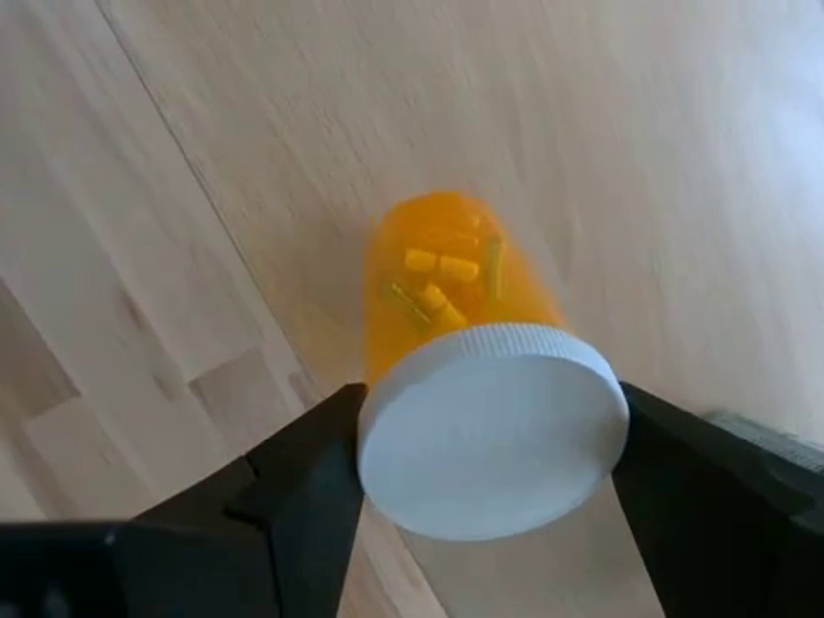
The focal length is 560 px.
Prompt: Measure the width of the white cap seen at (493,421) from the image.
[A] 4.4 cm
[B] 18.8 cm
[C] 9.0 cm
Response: [A]

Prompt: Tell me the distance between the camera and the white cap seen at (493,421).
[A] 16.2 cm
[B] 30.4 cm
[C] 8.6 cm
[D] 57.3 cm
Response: [C]

